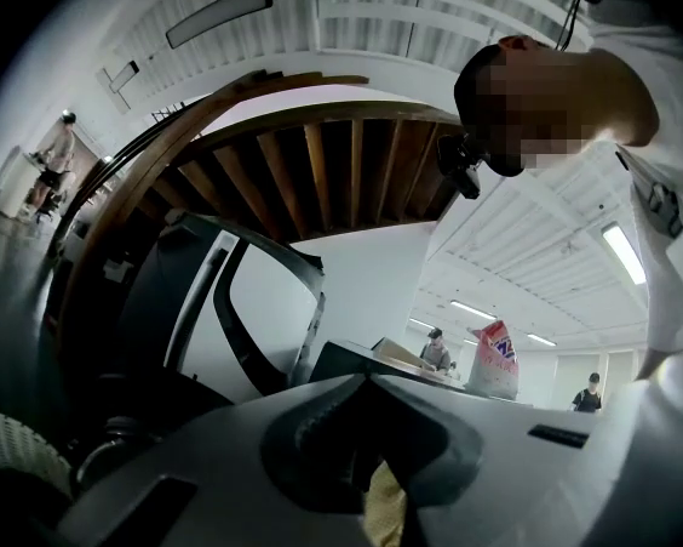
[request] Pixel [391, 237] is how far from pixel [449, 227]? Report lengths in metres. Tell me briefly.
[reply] The distance is about 0.66 m.
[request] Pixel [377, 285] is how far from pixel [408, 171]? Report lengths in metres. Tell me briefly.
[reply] The distance is about 1.06 m.
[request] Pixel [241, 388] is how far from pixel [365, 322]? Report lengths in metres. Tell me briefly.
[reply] The distance is about 1.31 m.
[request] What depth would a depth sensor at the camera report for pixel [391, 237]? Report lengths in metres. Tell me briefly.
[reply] Close to 1.94 m.
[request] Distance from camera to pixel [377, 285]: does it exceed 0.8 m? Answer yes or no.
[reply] Yes.
